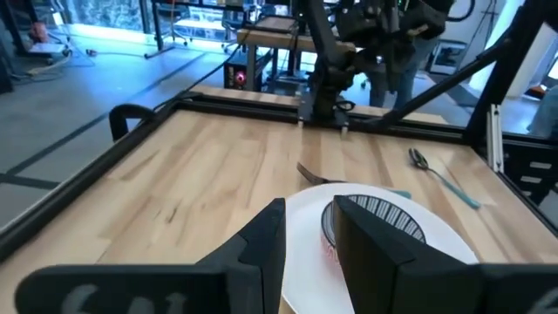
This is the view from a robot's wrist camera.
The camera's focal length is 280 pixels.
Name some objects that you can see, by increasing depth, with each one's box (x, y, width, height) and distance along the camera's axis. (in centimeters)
- white plate: [282, 183, 196, 131]; 32.1 cm
- striped round container: [321, 195, 105, 68]; 36.5 cm
- wooden workbench: [0, 112, 558, 202]; 47.3 cm
- fork with teal handle: [296, 162, 116, 37]; 49.7 cm
- spoon with teal handle: [409, 148, 71, 61]; 59.3 cm
- wooden workbench: [237, 17, 119, 74]; 192.4 cm

